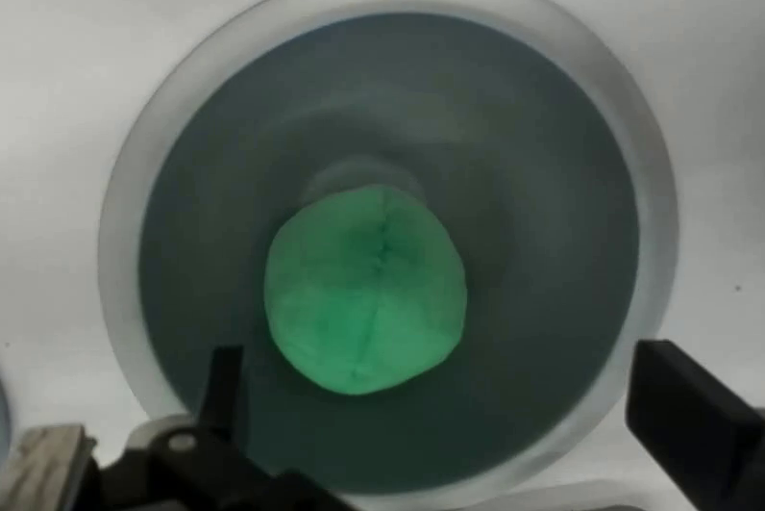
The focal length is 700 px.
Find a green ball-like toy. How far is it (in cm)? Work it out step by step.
Location: (364, 270)
Opposite edges: (272, 335), (452, 245)
Size in pixels = sqrt((452 - 272)**2 + (335 - 245)**2) = 201 px
Actual size ~ 5.4 cm
Depth = focal length * actual size / size in pixels = 700 * 5.4 / 201 = 18.8 cm
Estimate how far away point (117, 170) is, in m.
0.190
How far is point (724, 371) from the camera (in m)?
0.217
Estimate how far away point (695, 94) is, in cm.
19.1
